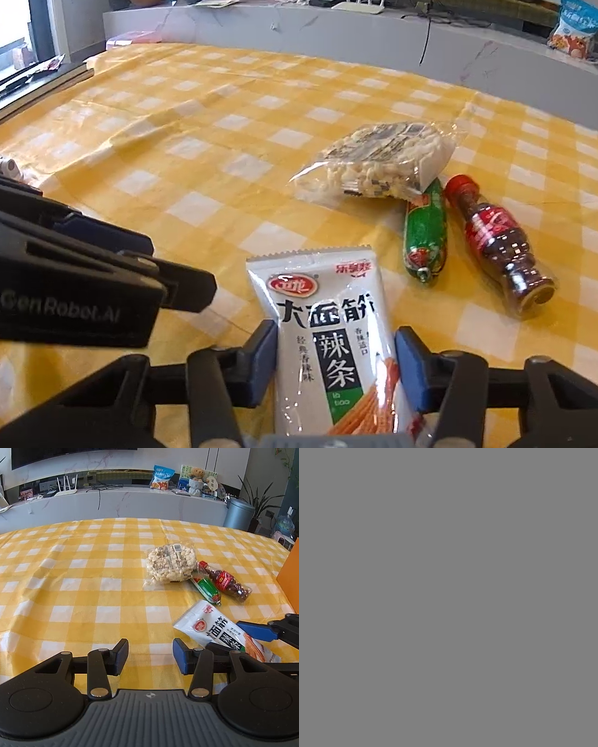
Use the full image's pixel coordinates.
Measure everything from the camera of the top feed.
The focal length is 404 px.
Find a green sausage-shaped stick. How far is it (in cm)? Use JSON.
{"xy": [424, 230], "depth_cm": 20.5}
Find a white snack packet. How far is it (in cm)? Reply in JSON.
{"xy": [327, 333], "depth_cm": 13.8}
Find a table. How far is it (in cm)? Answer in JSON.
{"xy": [183, 155], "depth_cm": 29.6}
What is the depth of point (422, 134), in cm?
24.9
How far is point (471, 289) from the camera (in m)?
0.203
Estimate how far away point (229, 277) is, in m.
0.203
